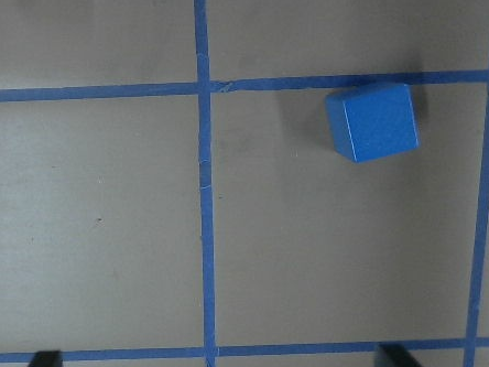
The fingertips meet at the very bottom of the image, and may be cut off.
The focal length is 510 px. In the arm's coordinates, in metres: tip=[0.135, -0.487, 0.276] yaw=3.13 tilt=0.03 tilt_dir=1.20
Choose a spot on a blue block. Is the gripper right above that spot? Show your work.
Blue block: at (371, 118)
Going straight down, the gripper lands at: (195, 196)
Offset right in the picture ≈ 0.128 m
Offset up in the picture ≈ 0.064 m
Picture right, in the arm's axes = (cos(yaw), sin(yaw)) = (cos(3.13), sin(3.13)) = (-1.000, 0.012)
Picture up, in the arm's axes = (-sin(yaw), cos(yaw)) = (-0.012, -1.000)
Move = offset right × picture right + offset up × picture up = 0.128 × (-1.000, 0.012) + 0.064 × (-0.012, -1.000) = (-0.129, -0.062) m
Goal = tip + move = (0.135, -0.487) + (-0.129, -0.062) = (0.006, -0.549) m
Length of the move = √((-0.129)² + (-0.062)²) = 0.143 m
Lined up (within 0.02 m)? 0.143 ≥ 0.02, so no
